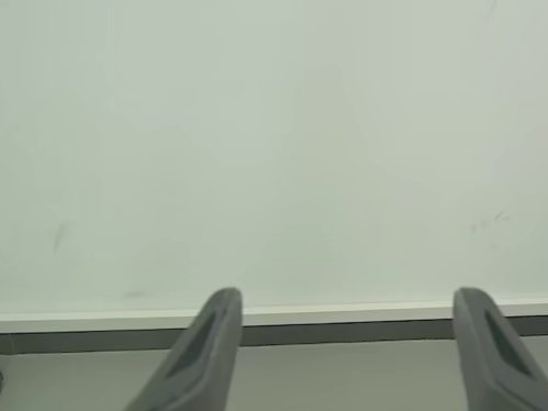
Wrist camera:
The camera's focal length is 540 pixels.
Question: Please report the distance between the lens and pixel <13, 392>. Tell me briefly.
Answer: Roughly 756 mm from the viewpoint.

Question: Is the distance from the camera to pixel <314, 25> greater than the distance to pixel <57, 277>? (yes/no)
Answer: No.

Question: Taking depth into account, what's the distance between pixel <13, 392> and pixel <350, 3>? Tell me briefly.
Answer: Around 670 mm.

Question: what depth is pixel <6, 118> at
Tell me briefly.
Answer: About 682 mm from the camera.

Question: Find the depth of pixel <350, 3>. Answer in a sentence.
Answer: Its depth is about 618 mm.

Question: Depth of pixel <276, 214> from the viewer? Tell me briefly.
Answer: 726 mm, roughly.

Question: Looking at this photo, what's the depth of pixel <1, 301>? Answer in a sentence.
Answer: Its depth is about 789 mm.

